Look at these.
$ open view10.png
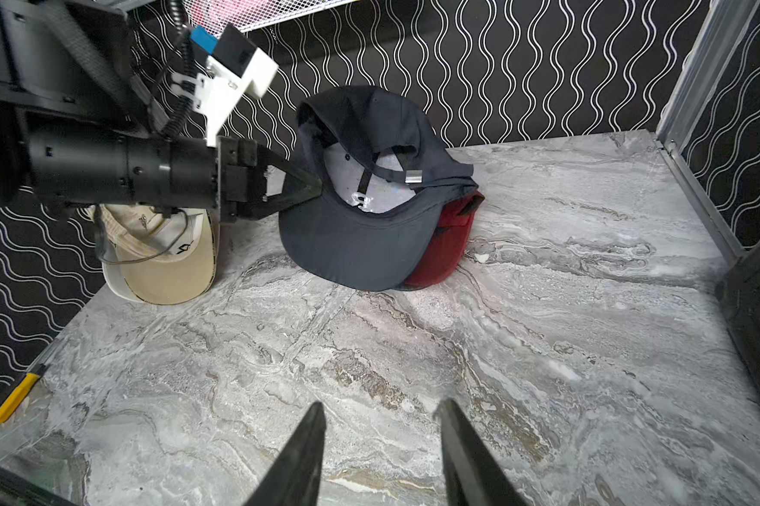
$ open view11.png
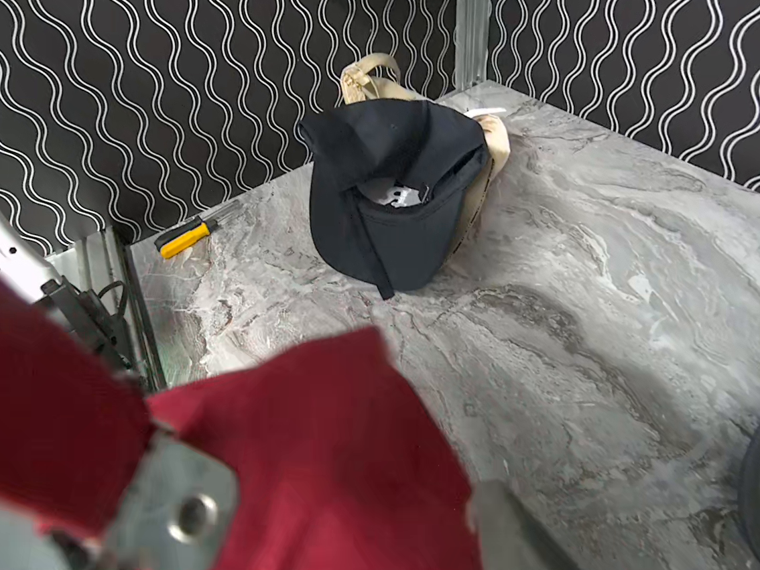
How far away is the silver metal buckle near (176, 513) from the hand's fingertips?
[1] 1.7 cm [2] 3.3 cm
[2]
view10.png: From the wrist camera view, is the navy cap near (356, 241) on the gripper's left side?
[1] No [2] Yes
[2]
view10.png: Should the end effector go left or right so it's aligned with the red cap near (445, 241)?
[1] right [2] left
[1]
